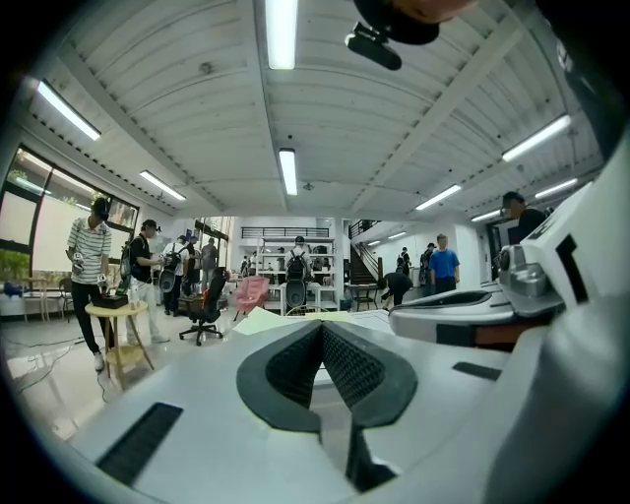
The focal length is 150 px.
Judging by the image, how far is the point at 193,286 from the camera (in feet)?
12.24

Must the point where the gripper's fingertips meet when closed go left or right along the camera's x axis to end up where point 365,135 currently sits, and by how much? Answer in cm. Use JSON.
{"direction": "right", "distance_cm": 63.4}

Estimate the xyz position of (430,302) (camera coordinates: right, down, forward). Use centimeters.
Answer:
(11.1, 5.2, 12.2)

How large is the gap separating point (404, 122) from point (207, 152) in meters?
2.84

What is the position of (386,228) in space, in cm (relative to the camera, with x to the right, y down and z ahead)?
(253.1, -78.4, 521.9)

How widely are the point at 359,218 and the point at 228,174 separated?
3.50 meters

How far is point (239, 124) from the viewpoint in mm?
1406

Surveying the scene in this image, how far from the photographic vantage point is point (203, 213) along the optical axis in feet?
12.06

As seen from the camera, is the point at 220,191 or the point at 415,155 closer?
the point at 415,155

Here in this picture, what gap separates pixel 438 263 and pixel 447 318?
305.3 centimetres

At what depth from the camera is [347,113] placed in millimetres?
1361

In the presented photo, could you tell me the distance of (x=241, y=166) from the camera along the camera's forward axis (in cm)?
226.0

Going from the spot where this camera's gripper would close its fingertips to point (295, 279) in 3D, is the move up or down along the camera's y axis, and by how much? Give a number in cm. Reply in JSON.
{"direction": "down", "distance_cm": 43.8}

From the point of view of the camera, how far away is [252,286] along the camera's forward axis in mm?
3135

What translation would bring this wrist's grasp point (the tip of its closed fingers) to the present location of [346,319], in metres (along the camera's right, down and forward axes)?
(0.139, 0.316, 0.628)

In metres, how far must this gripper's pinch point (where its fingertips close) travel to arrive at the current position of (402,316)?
0.07

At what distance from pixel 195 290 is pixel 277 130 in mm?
4831

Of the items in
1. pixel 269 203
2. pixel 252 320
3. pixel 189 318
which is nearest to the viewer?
pixel 252 320

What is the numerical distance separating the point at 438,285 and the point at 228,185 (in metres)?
4.68

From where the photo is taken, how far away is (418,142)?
146.1 cm

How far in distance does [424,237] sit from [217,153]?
246.46 inches

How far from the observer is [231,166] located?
7.259 feet

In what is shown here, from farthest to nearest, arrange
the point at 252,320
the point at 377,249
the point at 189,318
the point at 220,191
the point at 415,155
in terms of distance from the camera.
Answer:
the point at 377,249, the point at 220,191, the point at 415,155, the point at 189,318, the point at 252,320

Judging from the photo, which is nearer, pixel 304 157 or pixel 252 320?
pixel 252 320

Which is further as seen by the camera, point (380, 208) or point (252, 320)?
point (380, 208)

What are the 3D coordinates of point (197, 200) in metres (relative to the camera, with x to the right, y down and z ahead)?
(-3.220, -1.324, 3.213)

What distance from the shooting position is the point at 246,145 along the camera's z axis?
1.78 m
